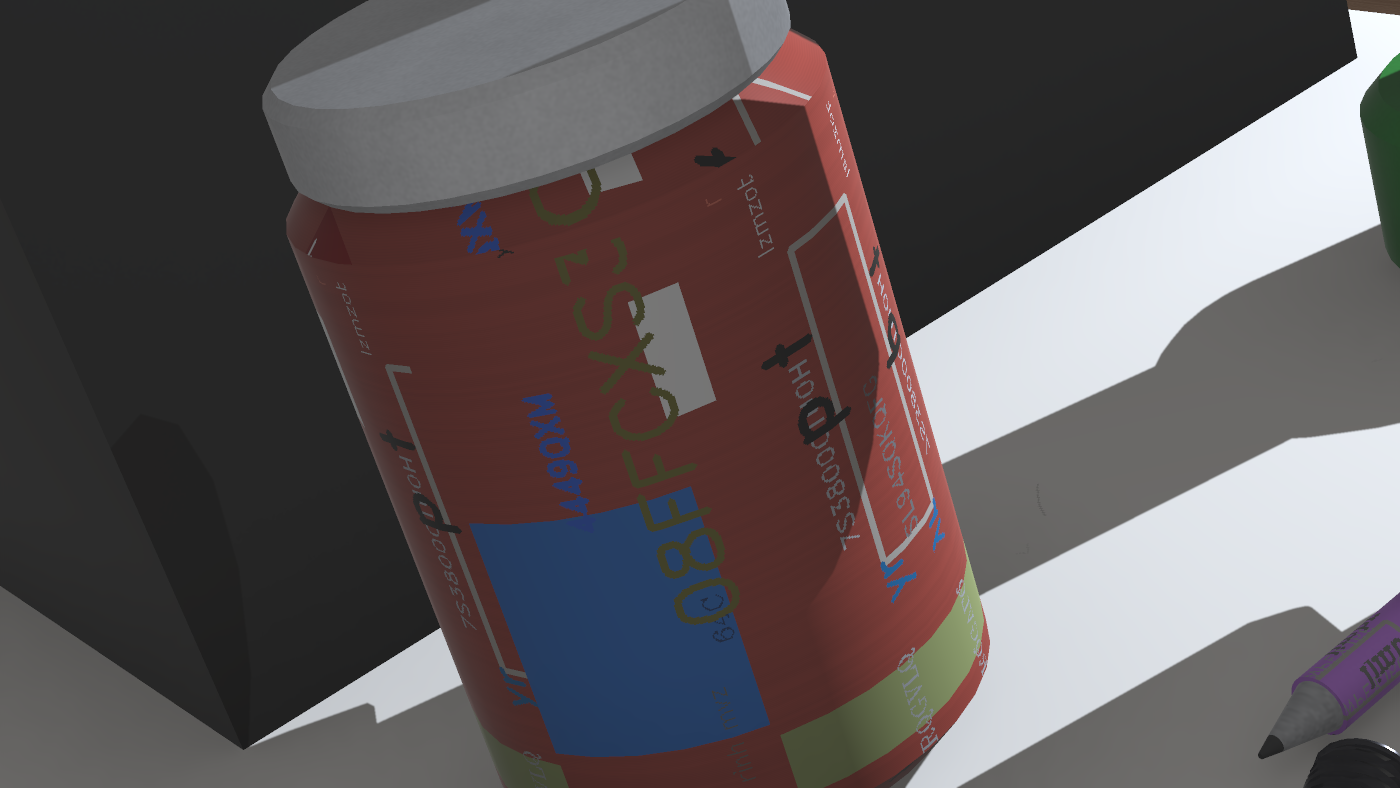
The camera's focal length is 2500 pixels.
When the spot at [1252, 717] and the spot at [308, 413] are compared by distance to the camera, the closer is the spot at [1252, 717].
As the crow flies, the spot at [1019, 100] to the jar at [634, 386] is 20.8 centimetres.
The distance from the camera to the jar at [634, 386] is 32.5 centimetres.
Measured from the camera, the closer of the spot at [470, 595] and the spot at [1019, 100] is the spot at [470, 595].
In camera coordinates, the spot at [267, 576] has a depth of 42.9 centimetres.
Along the camera's viewing axis, the spot at [797, 0] is 47.3 centimetres out.
The scene depth at the spot at [792, 254] is 33.1 centimetres.
In the real scene, the spot at [267, 576] and the spot at [1252, 717] are separated by 17.0 centimetres, point to point.
